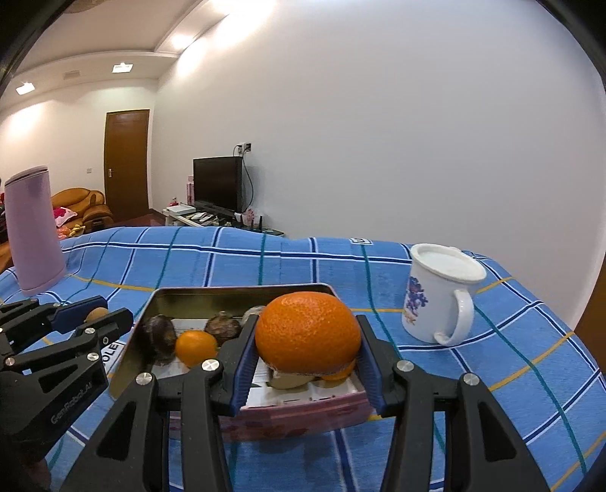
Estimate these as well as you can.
* **point (355, 116) depth value (cm):** 110
* **depth at point (341, 126) (cm):** 118
* **straight-line distance point (341, 126) to point (155, 148) (cm):** 365
* **depth to point (241, 202) (cm):** 174
* **deeper of point (391, 270) and point (155, 148):** point (155, 148)
* **depth at point (181, 164) (cm):** 251
